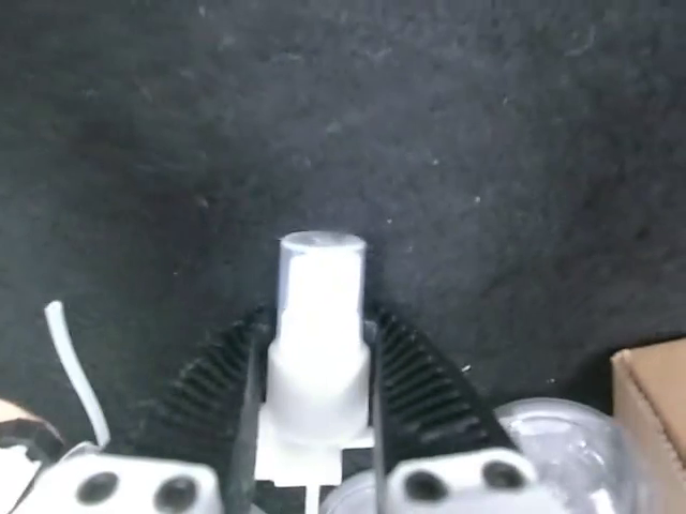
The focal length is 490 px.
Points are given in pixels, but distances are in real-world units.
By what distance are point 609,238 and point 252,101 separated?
0.08 meters

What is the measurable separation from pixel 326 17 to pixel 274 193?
0.04 meters

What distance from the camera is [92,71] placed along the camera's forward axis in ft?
0.31

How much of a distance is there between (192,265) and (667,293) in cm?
10.9

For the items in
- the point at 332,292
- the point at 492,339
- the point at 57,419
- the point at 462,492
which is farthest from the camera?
the point at 57,419

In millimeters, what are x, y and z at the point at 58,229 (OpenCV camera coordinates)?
(-64, -4, 112)

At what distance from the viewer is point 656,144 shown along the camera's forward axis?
9.2cm

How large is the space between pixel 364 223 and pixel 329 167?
1.5 centimetres

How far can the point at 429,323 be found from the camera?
0.12m

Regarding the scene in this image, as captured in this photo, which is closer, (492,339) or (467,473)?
(467,473)

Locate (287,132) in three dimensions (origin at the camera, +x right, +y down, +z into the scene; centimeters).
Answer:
(-1.0, -2.3, 9.7)

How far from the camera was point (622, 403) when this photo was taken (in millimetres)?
123

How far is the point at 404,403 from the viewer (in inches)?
3.74

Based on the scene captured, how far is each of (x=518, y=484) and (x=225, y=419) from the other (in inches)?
2.02

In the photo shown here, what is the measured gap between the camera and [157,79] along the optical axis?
0.09 metres

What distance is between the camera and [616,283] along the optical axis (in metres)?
0.11

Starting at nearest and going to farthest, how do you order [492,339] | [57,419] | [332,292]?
1. [332,292]
2. [492,339]
3. [57,419]

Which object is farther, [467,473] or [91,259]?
[91,259]

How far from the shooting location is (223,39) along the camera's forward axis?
0.09m

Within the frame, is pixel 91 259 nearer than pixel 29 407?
Yes

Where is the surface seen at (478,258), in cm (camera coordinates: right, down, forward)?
(3.2, 0.2, 10.9)

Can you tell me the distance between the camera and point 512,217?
10.3 centimetres
